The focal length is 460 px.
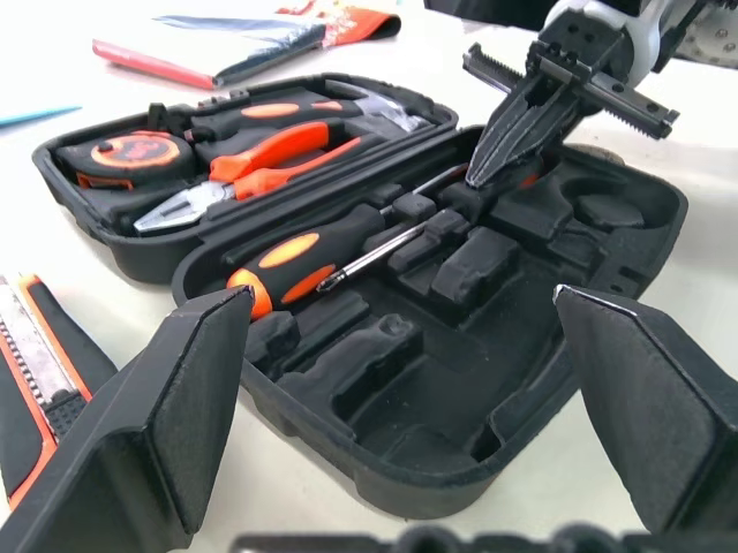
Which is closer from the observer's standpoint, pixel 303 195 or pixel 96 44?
pixel 303 195

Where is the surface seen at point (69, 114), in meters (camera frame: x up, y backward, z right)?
(0.131, -0.360, -0.237)

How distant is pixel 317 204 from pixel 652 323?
164 mm

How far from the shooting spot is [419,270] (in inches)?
7.84

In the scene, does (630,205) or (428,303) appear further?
(630,205)

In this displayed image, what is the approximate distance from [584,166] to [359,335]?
0.193m

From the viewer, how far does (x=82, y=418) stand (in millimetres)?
60

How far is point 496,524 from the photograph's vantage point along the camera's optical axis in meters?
0.133

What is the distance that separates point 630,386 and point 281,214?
16.0cm

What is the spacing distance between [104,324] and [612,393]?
0.184m

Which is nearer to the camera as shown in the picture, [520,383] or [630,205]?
[520,383]

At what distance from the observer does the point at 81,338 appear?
17.1 centimetres

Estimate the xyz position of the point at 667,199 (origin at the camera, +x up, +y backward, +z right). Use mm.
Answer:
(42, -243, 161)

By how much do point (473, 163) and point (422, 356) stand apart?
0.381 ft

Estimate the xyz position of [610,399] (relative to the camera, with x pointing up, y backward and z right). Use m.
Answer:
(-0.022, -0.080, 0.043)

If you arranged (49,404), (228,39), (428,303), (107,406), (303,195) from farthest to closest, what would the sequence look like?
(228,39)
(303,195)
(428,303)
(49,404)
(107,406)

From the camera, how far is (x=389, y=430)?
14.3 cm

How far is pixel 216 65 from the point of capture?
1.392 ft

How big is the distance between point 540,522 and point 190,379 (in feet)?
0.383

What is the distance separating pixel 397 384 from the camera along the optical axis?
15.9 centimetres

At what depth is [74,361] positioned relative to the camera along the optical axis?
16.0 cm

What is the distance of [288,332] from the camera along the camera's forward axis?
0.159m

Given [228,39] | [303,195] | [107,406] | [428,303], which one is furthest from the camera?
[228,39]
